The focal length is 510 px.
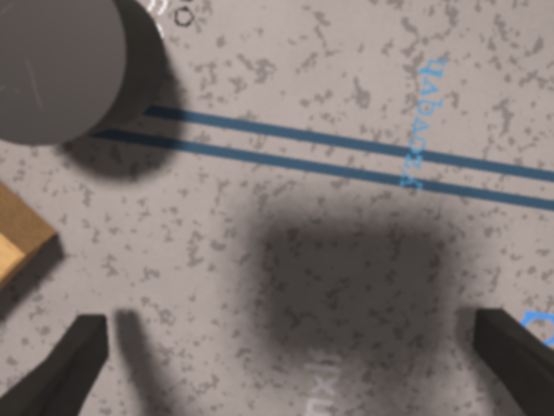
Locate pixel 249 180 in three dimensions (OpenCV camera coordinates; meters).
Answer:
(-0.007, -0.007, 0.130)

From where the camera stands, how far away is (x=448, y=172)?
132 millimetres

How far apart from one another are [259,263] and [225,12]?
0.206 feet

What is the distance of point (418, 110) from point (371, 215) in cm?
2.8

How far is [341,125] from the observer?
12.8 centimetres

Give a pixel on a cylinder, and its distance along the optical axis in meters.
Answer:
(40, 46), 0.084 meters

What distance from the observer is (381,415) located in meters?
0.148

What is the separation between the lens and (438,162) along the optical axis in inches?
5.16

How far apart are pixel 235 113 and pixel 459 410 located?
0.105 meters

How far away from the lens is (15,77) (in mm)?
85

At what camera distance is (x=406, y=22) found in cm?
12.3

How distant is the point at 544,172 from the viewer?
0.133m

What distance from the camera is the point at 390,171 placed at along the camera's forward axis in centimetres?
13.1

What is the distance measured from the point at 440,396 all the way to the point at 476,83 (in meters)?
0.087

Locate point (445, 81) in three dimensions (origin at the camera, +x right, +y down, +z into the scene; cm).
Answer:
(4.1, -3.1, 12.6)
